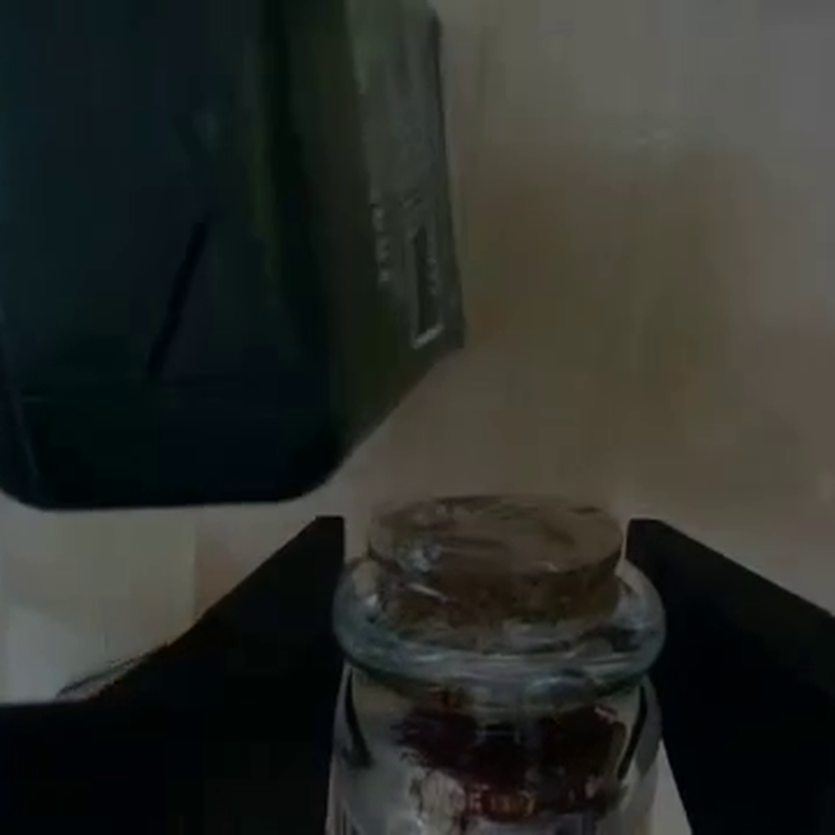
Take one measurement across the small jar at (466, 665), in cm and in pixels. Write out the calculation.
Real span ≈ 3.0 cm
Edges: (346, 665), (650, 665)
Apparent span = 650 - 346 = 304 px
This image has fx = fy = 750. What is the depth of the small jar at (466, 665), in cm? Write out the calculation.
Distance from the camera = focal length · real span / apparent span = 750 · 3.0 / 304 = 7.4 cm
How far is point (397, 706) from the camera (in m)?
0.072
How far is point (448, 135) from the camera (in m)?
0.127
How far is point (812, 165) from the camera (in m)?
0.118
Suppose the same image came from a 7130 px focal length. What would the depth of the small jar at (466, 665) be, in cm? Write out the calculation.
Distance from the camera = focal length · real span / apparent span = 7130 · 3.0 / 304 = 70.4 cm
